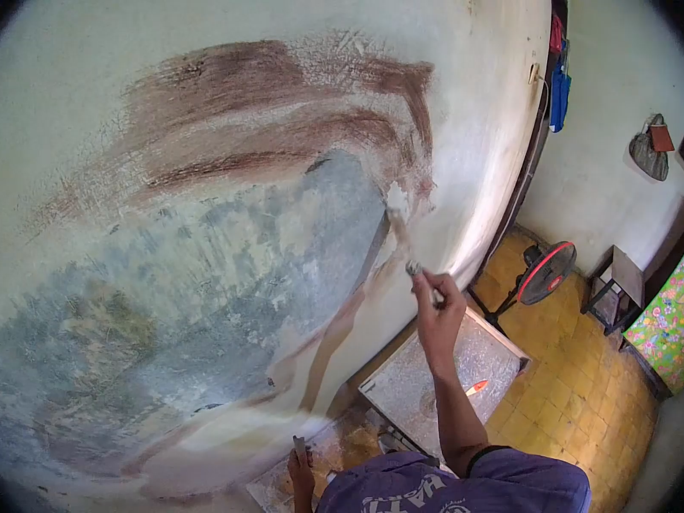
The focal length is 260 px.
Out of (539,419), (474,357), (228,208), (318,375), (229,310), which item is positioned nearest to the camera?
(228,208)

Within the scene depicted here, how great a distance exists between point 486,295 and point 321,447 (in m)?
1.55

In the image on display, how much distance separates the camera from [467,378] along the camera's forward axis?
31.56 inches

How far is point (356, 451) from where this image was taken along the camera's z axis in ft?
3.88

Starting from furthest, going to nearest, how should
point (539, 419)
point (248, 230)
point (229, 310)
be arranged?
point (539, 419) → point (229, 310) → point (248, 230)

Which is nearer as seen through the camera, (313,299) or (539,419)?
(313,299)

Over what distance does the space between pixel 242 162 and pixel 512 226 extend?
2.59m

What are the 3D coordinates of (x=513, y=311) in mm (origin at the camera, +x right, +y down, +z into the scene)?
(1292, 414, 1645)

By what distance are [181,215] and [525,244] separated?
2.59 metres

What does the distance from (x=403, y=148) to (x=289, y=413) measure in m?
0.73

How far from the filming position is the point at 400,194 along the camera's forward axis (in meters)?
0.39

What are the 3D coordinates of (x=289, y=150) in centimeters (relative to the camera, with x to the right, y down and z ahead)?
(-4.6, -9.3, 21.5)

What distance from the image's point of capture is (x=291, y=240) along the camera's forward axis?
287 mm

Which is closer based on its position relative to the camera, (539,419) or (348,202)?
(348,202)

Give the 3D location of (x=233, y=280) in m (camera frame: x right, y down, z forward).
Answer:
(-0.113, 0.025, 0.255)

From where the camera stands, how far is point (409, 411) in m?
0.74

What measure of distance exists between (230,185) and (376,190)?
0.663ft

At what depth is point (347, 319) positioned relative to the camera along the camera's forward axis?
52.4 cm

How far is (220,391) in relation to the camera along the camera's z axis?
352mm

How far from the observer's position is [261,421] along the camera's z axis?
555 mm

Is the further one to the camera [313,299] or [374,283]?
[374,283]

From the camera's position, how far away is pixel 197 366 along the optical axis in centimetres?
28.3

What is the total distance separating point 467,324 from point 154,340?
40.08 inches
